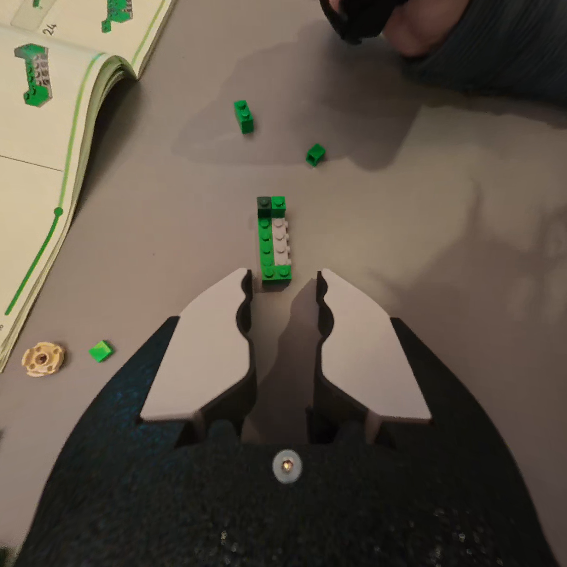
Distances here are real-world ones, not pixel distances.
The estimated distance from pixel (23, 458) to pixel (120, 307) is 0.077 m.
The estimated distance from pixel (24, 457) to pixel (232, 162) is 0.186 m.
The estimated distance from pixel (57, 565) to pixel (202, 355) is 0.046 m.
